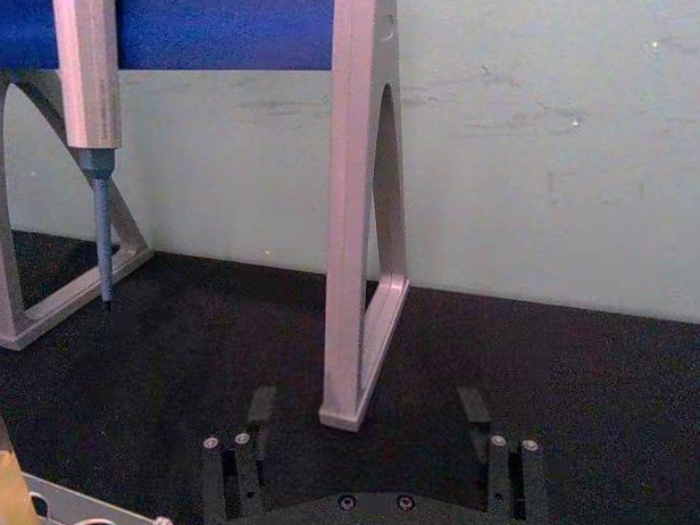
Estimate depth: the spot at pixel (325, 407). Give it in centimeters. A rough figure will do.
About 28 cm.

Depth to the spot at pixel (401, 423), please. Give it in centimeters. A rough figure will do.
The depth is 28 cm.

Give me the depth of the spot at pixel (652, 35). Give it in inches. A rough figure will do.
Its depth is about 11 in.

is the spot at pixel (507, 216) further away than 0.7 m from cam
No

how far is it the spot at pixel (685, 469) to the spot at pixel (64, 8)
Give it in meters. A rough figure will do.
They're about 0.42 m apart.

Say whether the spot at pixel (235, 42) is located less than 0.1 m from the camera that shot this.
No

